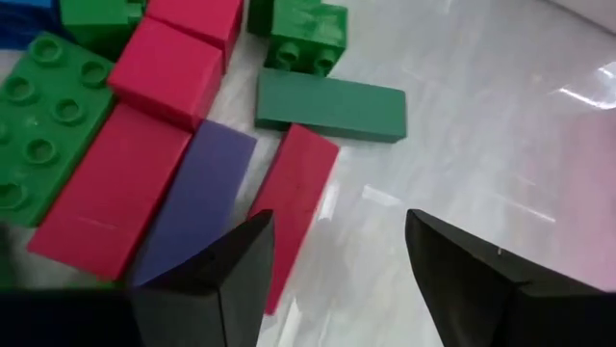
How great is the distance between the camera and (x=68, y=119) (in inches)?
4.19

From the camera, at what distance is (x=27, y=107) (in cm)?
10.6

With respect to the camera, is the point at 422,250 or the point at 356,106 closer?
the point at 422,250

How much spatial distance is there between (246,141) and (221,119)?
2.7cm

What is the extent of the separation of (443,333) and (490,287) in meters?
0.027

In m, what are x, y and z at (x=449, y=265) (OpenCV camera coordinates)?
(0.036, 0.023, 0.078)

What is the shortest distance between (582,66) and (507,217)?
0.133 metres

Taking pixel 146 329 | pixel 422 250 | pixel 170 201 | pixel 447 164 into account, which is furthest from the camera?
pixel 447 164

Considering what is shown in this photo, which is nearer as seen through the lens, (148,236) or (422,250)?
(422,250)

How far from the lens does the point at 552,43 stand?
0.214m

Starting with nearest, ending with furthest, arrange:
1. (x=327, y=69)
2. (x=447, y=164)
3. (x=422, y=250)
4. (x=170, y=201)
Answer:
(x=422, y=250)
(x=170, y=201)
(x=327, y=69)
(x=447, y=164)

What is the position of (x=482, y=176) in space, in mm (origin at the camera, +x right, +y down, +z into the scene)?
(101, 2, 179)

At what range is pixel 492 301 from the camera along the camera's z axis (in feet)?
0.206

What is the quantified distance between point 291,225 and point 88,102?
8.8 cm

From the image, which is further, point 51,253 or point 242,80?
point 242,80

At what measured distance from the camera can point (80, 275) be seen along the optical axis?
119 millimetres

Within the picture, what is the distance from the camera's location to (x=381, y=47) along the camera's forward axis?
0.176 metres

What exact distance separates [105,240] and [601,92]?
0.310 metres

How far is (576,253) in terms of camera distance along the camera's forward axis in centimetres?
18.8

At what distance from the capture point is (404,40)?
0.593ft

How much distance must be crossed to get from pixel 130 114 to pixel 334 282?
112 millimetres

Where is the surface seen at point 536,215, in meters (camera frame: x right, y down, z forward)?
(0.137, 0.025, 0.184)

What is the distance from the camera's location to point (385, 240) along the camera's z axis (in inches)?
6.15
